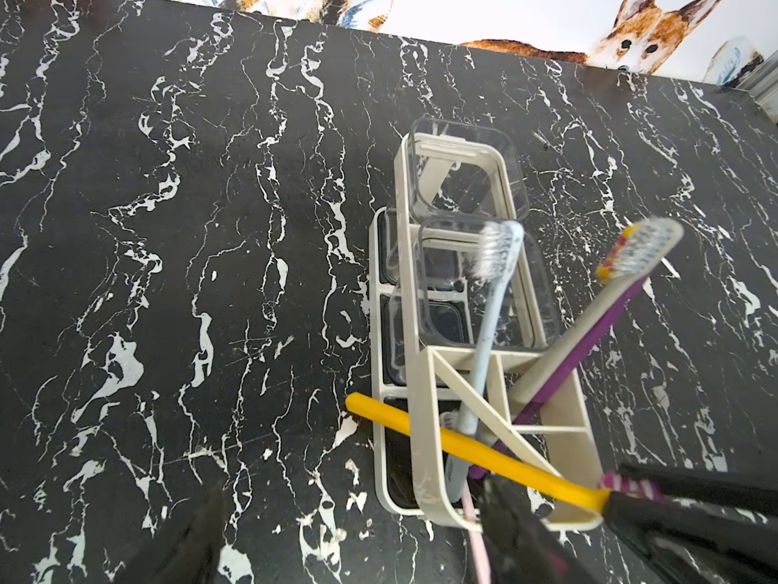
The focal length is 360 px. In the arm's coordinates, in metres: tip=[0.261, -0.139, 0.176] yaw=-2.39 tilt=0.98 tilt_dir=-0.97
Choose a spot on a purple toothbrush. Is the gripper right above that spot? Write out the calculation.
Purple toothbrush: at (588, 322)
Spot straight below the gripper: (302, 498)
Offset right in the picture ≈ 0.116 m
Offset up in the picture ≈ 0.067 m
Picture right, in the arm's axes = (cos(yaw), sin(yaw)) = (cos(-2.39), sin(-2.39)) = (-0.731, -0.683)
Picture up, in the arm's axes = (-sin(yaw), cos(yaw)) = (0.683, -0.731)
Move = offset right · picture right + offset up · picture up = 0.116 · (-0.731, -0.683) + 0.067 · (0.683, -0.731) = (-0.039, -0.128) m
Target = tip + move = (0.261, -0.139) + (-0.039, -0.128) = (0.222, -0.267) m
Length of the move = √((-0.039)² + (-0.128)²) = 0.134 m
Lined up (within 0.02 m)? 0.134 ≥ 0.02, so no
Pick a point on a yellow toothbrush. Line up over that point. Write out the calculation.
Yellow toothbrush: at (466, 445)
Spot straight below the gripper: (302, 498)
Offset right in the picture ≈ 0.063 m
Offset up in the picture ≈ 0.019 m
Picture right, in the arm's axes = (cos(yaw), sin(yaw)) = (cos(-2.39), sin(-2.39)) = (-0.731, -0.683)
Picture up, in the arm's axes = (-sin(yaw), cos(yaw)) = (0.683, -0.731)
Move = offset right · picture right + offset up · picture up = 0.063 · (-0.731, -0.683) + 0.019 · (0.683, -0.731) = (-0.033, -0.057) m
Target = tip + move = (0.261, -0.139) + (-0.033, -0.057) = (0.228, -0.196) m
Length of the move = √((-0.033)² + (-0.057)²) = 0.066 m
Lined up to begin with (within 0.02 m)? 0.066 ≥ 0.02, so no
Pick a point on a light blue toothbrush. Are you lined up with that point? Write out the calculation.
Light blue toothbrush: at (488, 322)
Spot straight below the gripper: (302, 498)
Offset right in the picture ≈ 0.071 m
Offset up in the picture ≈ 0.067 m
Picture right, in the arm's axes = (cos(yaw), sin(yaw)) = (cos(-2.39), sin(-2.39)) = (-0.731, -0.683)
Picture up, in the arm's axes = (-sin(yaw), cos(yaw)) = (0.683, -0.731)
Move = offset right · picture right + offset up · picture up = 0.071 · (-0.731, -0.683) + 0.067 · (0.683, -0.731) = (-0.006, -0.097) m
Target = tip + move = (0.261, -0.139) + (-0.006, -0.097) = (0.255, -0.236) m
Length of the move = √((-0.006)² + (-0.097)²) = 0.097 m
Lined up (within 0.02 m)? 0.097 ≥ 0.02, so no
